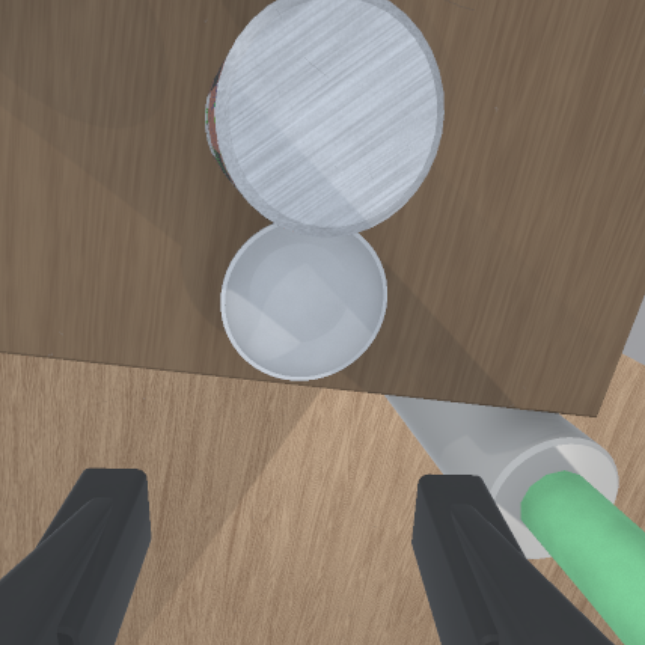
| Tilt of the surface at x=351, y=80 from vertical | 90° |
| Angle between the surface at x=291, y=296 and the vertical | 90° |
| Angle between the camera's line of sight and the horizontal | 68° |
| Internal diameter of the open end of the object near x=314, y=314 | 81 millimetres |
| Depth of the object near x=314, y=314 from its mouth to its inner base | 16 millimetres |
